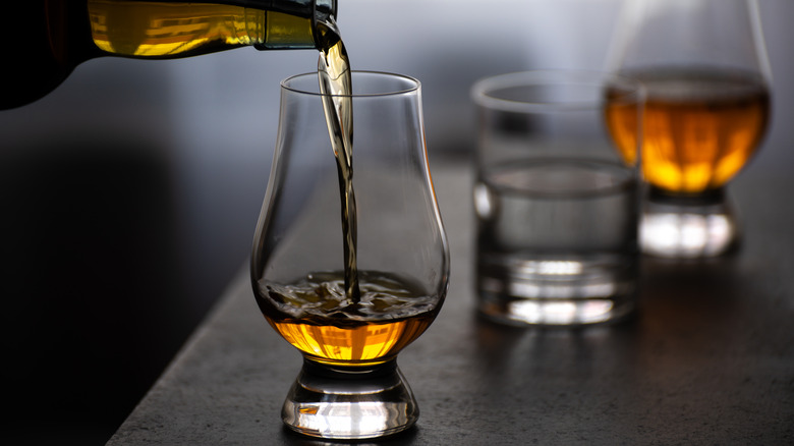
I'm trying to tell which is farther from the camera, the thick glass base located at (557,288) or the glass with amber whiskey located at (349,249).
the thick glass base
Find the true width of the glass with amber whiskey located at (349,249). In m, please.
0.062 m
Estimate the actual length of the glass rim located at (553,79). In m, please.
0.071 m
I'd like the real length of the thick glass base located at (557,288), please. In m, please.
0.061 m
how long the glass with amber whiskey located at (349,249) in real life
In m, please.
0.118 m
